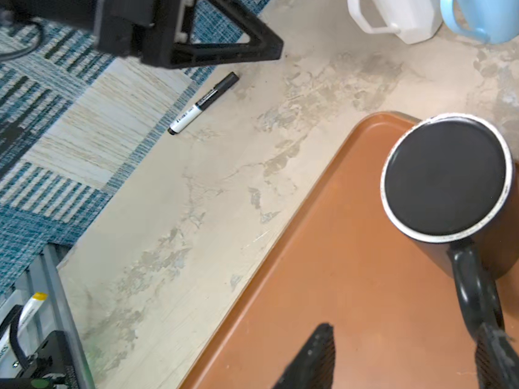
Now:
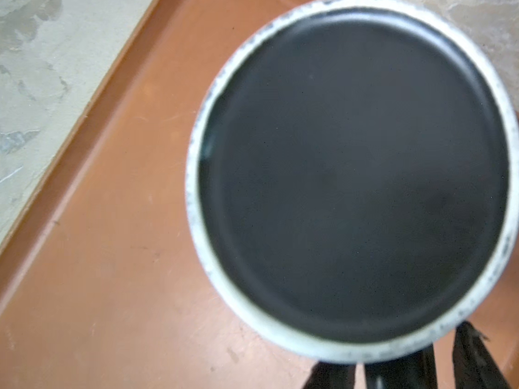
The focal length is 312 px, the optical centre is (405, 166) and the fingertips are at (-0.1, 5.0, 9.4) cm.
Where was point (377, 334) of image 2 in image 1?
[454, 230]
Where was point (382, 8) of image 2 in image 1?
[453, 116]
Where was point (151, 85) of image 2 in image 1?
[338, 181]
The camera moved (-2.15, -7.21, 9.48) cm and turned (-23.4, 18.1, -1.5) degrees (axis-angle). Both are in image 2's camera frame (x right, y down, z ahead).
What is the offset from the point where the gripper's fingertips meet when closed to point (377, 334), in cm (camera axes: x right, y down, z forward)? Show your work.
Match in image 1: (454, 230)
Lens distortion: small
Corrected for the turn = (454, 230) rotated by (23.4, -18.1, 1.5) degrees = (353, 100)
Parallax in y = 100 - 334 = -234 px
Pixels from centre = 100 - 166 = -66 px
Depth = (focal length × move down - pixels from centre × move ahead) / parallax = (312 × (-7.21) - (-66) × 9.48) / (-234) = (-2249.52 - (-625.68)) / (-234) = -1623.84 / (-234) = 6.9 cm
Right of the camera ≈ -0.6 cm
Down from the camera ≈ 3.5 cm
Offset = (right, down, depth) - fingertips = (-0.6, 3.5, 6.9) - (-0.1, 5.0, 9.4) = (-0.5, -1.5, -2.5) cm
Would the fingertips close on that exact spot? no
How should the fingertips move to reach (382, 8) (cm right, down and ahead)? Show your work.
Match in image 1: (453, 116)
Lens distortion: small
Corrected for the turn = (453, 116) rotated by (23.4, -18.1, 1.5) degrees = (355, -34)
Parallax in y = -34 - 8 = -42 px
Pixels from centre = -34 - 166 = -200 px
Depth = (focal length × move down - pixels from centre × move ahead) / parallax = (312 × (-7.21) - (-200) × 9.48) / (-42) = (-2249.52 - (-1896)) / (-42) = -353.52 / (-42) = 8.4 cm
Right of the camera ≈ -0.6 cm
Down from the camera ≈ -4.0 cm
Offset = (right, down, depth) - fingertips = (-0.6, -4.0, 8.4) - (-0.1, 5.0, 9.4) = (-0.5, -9.0, -1.0) cm
Would the fingertips close on that exact spot? no
